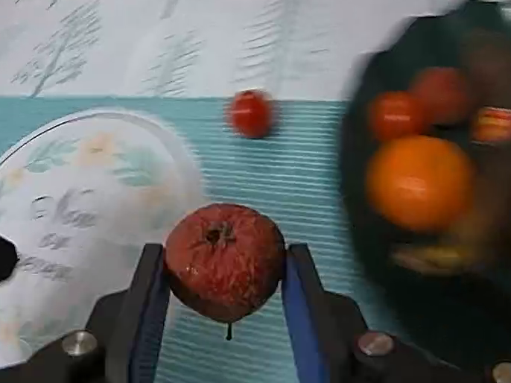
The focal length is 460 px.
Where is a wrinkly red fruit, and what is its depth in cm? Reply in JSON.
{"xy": [225, 258], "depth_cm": 10.8}
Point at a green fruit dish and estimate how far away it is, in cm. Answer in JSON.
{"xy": [506, 21], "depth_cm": 24.1}
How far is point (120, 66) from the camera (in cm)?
35.2
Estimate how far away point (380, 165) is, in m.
0.199
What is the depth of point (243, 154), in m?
0.264
